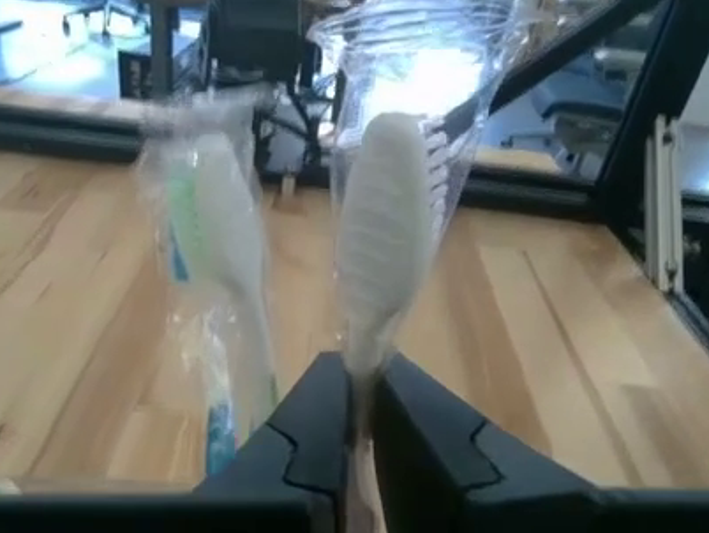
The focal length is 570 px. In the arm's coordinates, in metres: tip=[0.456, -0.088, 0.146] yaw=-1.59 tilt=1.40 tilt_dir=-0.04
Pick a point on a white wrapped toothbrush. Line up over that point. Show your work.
White wrapped toothbrush: at (380, 216)
Going straight down, the gripper lands at: (361, 373)
Error right in the picture ≈ -0.002 m
Error up in the picture ≈ 0.000 m
Picture right, in the arm's axes = (cos(yaw), sin(yaw)) = (cos(-1.59), sin(-1.59)) = (-0.019, -1.000)
Picture up, in the arm's axes = (-sin(yaw), cos(yaw)) = (1.000, -0.019)
Move = error right * picture right + error up * picture up = -0.002 * (-0.019, -1.000) + 0.000 * (1.000, -0.019) = (0.000, 0.002) m
Target = tip + move = (0.456, -0.088) + (0.000, 0.002) = (0.456, -0.086) m
Length of the move = sqrt(0.000^2 + 0.002^2) = 0.002 m
Lined up to begin with (within 0.02 m)? 0.002 < 0.02, so yes
